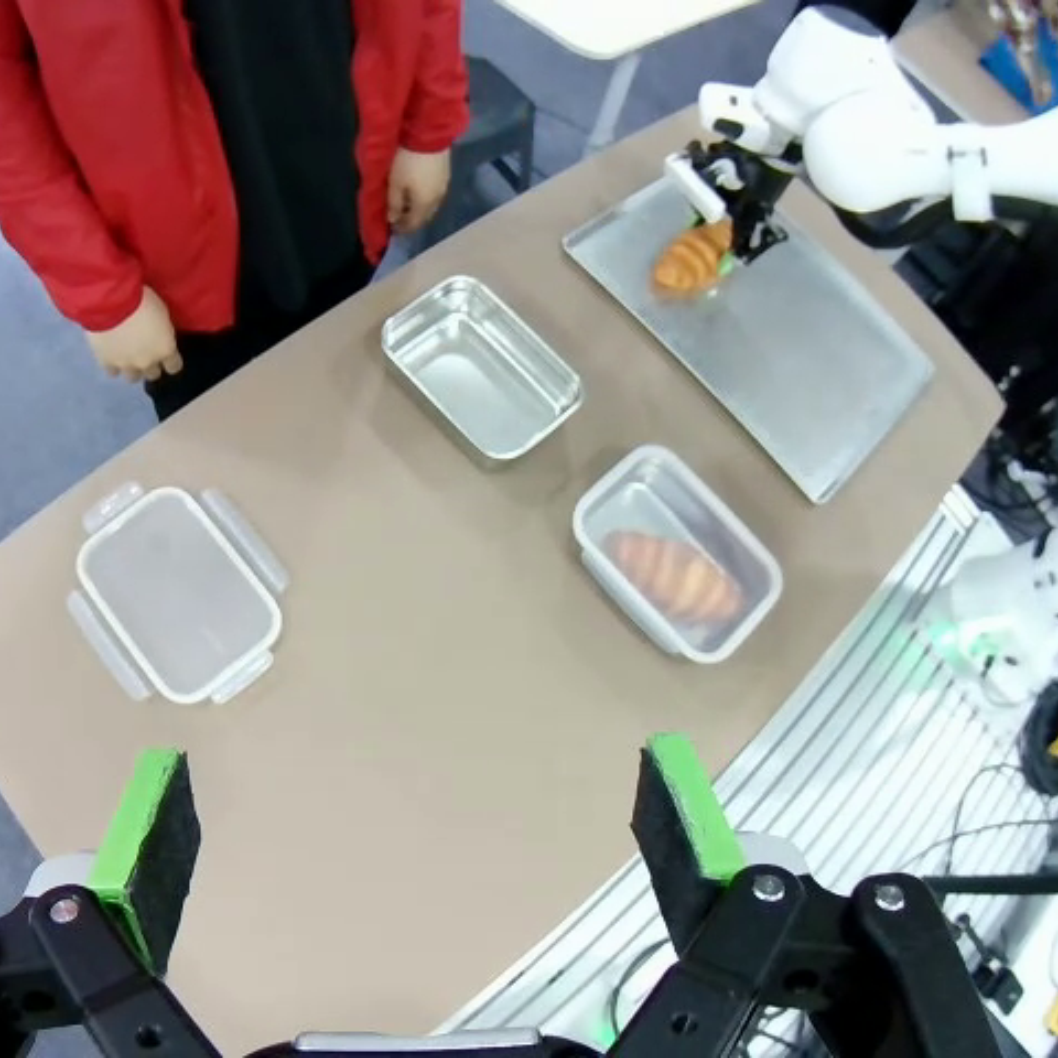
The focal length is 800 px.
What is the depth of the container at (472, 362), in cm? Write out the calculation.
Real span ≈ 18.6 cm
Edge pixels: (416, 300), (544, 437)
Span in pixels = √((544 - 416)² + (437 - 300)²) = 187 px
Depth = focal length · real span / span in pixels = 800 · 18.6 / 187 = 79.6 cm
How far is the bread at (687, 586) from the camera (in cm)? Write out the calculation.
Real span ≈ 13.0 cm
Edge pixels: (623, 531), (727, 620)
Span in pixels = √((727 - 623)² + (620 - 531)²) = 137 px
Depth = focal length · real span / span in pixels = 800 · 13.0 / 137 = 75.9 cm
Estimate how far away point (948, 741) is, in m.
0.856
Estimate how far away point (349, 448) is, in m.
0.760
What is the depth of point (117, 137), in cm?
50.7
